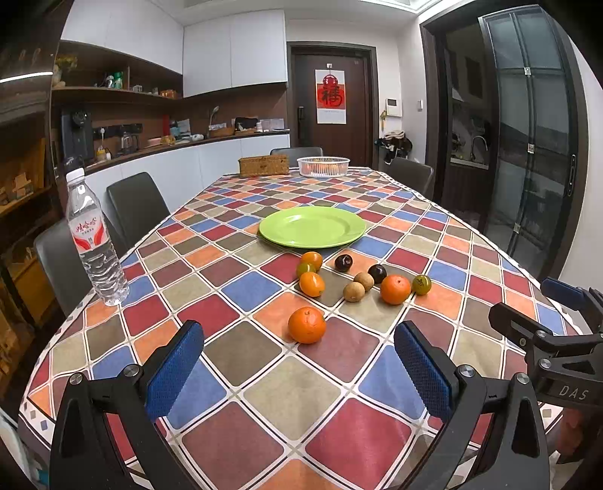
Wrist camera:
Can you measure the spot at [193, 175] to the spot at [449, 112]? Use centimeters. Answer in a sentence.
The vector from the spot at [193, 175] to the spot at [449, 112] has a length of 239.9 centimeters.
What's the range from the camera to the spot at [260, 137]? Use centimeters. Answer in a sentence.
Seen from the camera, the spot at [260, 137] lies at a depth of 194.1 centimeters.
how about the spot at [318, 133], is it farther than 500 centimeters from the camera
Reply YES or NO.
NO.
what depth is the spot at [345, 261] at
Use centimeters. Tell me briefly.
The depth of the spot at [345, 261] is 34.8 centimeters.
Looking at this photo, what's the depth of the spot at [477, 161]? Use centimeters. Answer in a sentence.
The spot at [477, 161] has a depth from the camera of 215.1 centimeters.
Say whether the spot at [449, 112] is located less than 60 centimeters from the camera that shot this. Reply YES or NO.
NO.
